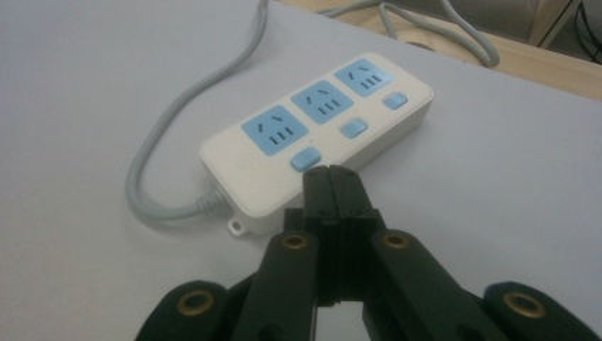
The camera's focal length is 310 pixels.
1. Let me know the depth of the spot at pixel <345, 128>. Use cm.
20.6 centimeters from the camera.
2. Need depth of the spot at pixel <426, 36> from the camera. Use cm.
I'd estimate 35.0 centimeters.
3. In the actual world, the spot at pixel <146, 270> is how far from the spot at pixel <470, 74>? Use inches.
Around 12.0 inches, point to point.
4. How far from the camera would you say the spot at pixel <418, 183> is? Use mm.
Maybe 216 millimeters.
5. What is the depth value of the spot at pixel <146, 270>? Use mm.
The depth is 183 millimeters.
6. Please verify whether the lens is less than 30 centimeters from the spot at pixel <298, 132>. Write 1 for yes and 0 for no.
1
